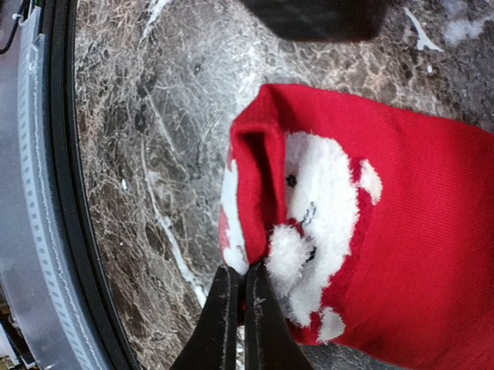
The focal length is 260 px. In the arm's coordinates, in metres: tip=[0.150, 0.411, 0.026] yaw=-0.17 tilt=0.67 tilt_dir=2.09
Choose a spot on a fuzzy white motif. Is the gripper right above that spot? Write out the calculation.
Fuzzy white motif: at (316, 208)
Spot straight below the gripper: (261, 262)
Offset right in the picture ~ 0.020 m
Offset up in the picture ~ 0.024 m
Picture right, in the arm's axes = (cos(yaw), sin(yaw)) = (cos(-0.17), sin(-0.17)) = (0.986, -0.169)
Picture up, in the arm's axes = (-sin(yaw), cos(yaw)) = (0.169, 0.986)
Move = offset right * picture right + offset up * picture up = 0.020 * (0.986, -0.169) + 0.024 * (0.169, 0.986) = (0.024, 0.020) m
Target = tip + move = (0.150, 0.411) + (0.024, 0.020) = (0.174, 0.431) m
Length of the move = sqrt(0.024**2 + 0.020**2) = 0.031 m
Lined up (within 0.02 m)? 0.031 >= 0.02, so no
